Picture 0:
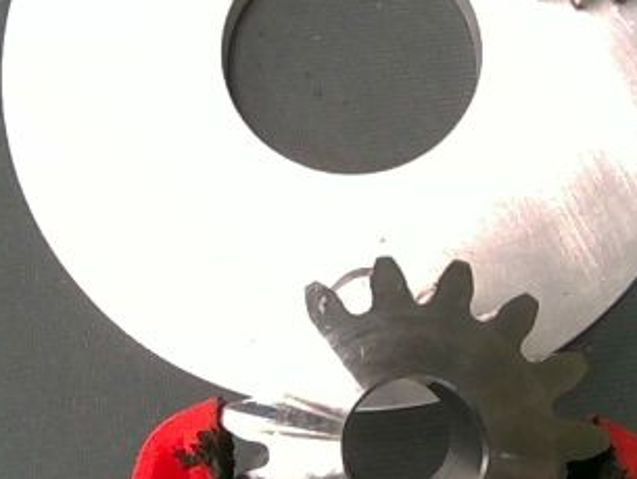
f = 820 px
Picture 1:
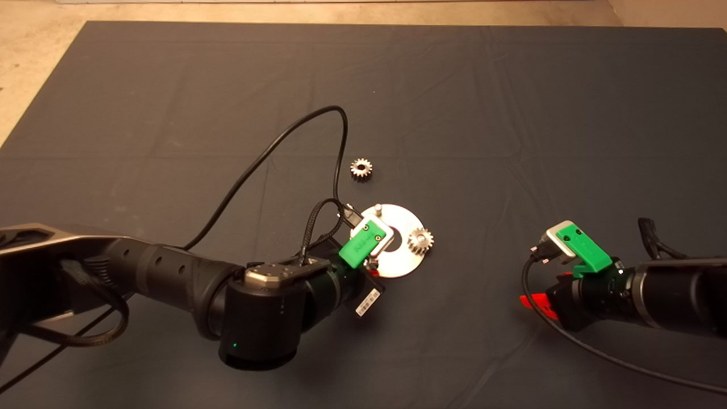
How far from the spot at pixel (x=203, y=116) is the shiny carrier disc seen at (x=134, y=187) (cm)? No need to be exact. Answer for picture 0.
2 cm
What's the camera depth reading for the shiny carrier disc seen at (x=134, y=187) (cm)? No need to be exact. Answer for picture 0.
15 cm
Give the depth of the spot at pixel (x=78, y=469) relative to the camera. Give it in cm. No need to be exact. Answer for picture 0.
15 cm
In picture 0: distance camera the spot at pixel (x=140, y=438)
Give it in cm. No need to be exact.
15 cm
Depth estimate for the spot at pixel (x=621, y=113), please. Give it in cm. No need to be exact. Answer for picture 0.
15 cm
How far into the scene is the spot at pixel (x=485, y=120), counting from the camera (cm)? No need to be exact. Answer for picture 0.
15 cm
